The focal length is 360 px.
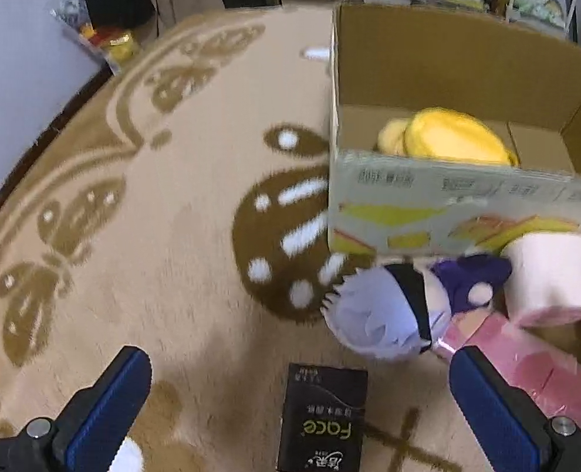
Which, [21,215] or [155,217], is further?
[21,215]

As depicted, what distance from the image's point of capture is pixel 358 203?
18.1 cm

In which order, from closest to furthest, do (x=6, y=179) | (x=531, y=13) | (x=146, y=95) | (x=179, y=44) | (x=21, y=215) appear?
(x=21, y=215) < (x=146, y=95) < (x=179, y=44) < (x=531, y=13) < (x=6, y=179)

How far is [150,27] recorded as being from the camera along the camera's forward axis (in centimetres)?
91.5

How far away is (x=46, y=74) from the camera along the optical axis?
865mm

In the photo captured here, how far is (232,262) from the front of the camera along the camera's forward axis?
249 mm

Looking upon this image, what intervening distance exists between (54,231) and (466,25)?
392mm

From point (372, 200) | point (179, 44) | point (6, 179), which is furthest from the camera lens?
point (6, 179)

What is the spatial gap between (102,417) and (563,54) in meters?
0.357

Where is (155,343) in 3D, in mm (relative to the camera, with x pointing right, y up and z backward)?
(-92, -73, -227)

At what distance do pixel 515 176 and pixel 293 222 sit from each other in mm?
155

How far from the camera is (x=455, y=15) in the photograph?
20.4cm

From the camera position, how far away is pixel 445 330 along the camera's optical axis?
0.180 meters

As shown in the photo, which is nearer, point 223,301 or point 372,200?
point 372,200

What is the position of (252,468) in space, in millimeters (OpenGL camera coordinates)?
(-24, -139, -184)

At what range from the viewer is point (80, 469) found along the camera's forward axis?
57 mm

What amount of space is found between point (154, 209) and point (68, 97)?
1.065m

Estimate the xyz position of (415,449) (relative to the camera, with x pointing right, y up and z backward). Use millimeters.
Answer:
(75, -129, -182)

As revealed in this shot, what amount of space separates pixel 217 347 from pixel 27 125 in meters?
1.112

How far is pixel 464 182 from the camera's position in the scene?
154 millimetres

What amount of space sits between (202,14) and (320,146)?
0.408 m

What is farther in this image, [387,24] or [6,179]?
[6,179]

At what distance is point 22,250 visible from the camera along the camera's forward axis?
287mm
